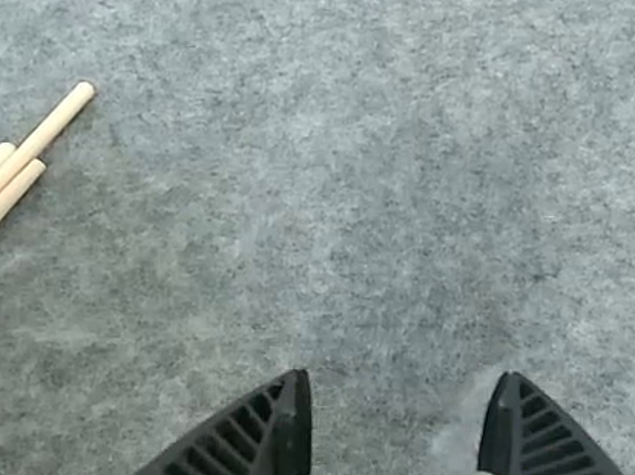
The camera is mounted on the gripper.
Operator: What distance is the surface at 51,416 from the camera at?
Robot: Around 0.194 metres.
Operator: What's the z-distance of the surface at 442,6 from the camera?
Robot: Around 0.250 metres.
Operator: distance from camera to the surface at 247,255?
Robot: Around 0.211 metres.
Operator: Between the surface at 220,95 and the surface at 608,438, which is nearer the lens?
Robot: The surface at 608,438.
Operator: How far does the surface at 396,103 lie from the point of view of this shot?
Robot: Around 0.233 metres.
